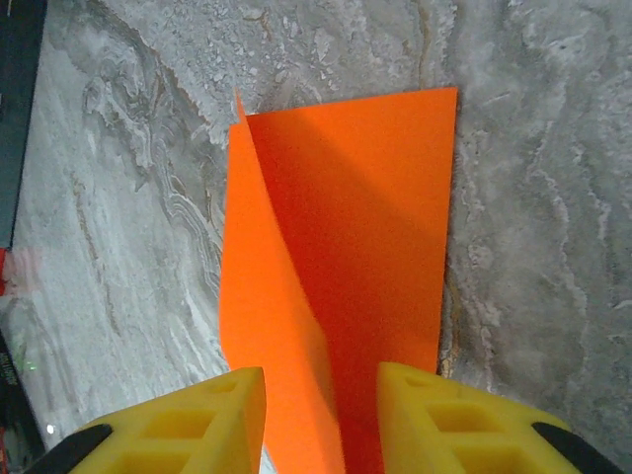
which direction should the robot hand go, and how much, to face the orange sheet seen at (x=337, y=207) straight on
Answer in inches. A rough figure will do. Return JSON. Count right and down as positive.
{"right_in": 0, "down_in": -1}
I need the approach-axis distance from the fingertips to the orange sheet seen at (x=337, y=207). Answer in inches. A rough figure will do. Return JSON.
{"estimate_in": 2}
